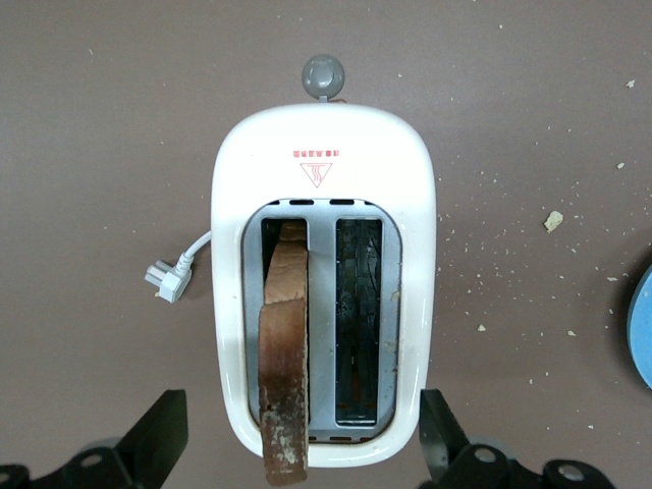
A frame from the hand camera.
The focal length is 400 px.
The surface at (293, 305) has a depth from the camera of 17 centimetres.
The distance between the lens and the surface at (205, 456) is 44 centimetres.
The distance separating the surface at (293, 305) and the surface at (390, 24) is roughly 28 centimetres.
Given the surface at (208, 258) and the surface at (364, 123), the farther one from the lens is the surface at (208, 258).
